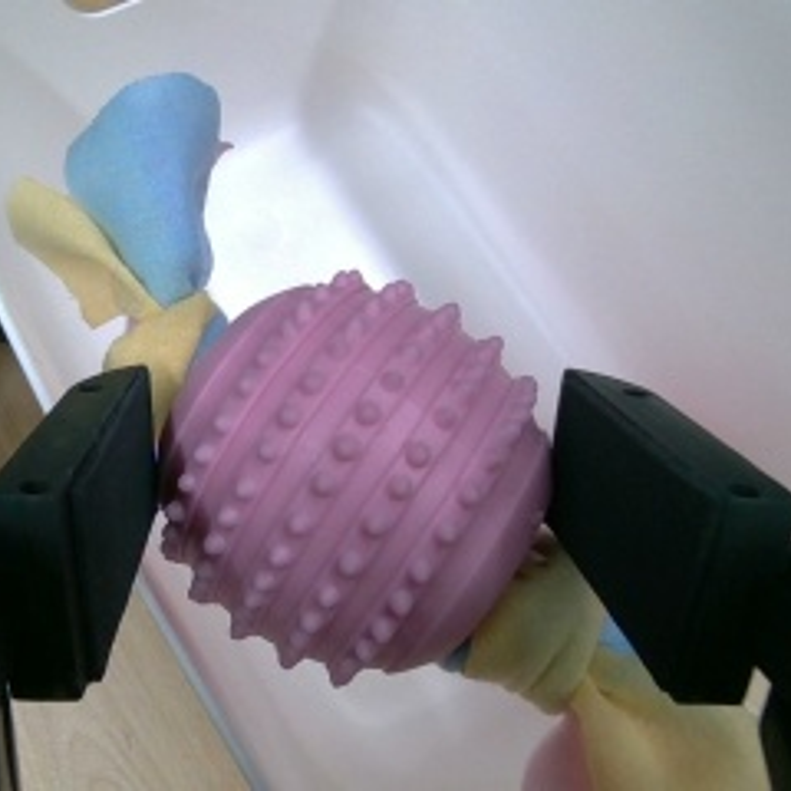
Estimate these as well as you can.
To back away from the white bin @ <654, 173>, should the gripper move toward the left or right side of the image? Left
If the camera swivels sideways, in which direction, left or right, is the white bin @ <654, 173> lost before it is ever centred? Left
